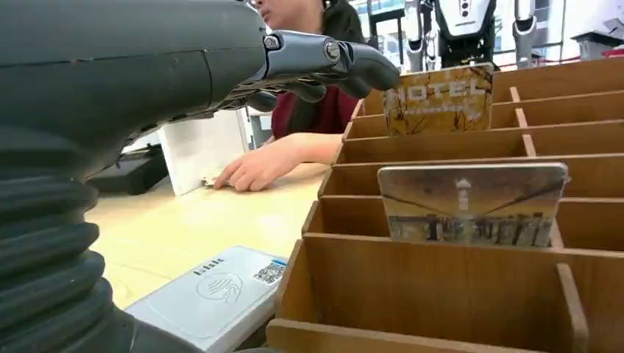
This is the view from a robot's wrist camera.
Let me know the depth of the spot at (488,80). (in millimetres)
Around 140 mm
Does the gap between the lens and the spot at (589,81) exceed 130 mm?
Yes
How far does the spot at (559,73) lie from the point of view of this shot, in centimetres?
Around 17.1 cm
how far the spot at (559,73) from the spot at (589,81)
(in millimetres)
Around 15 mm
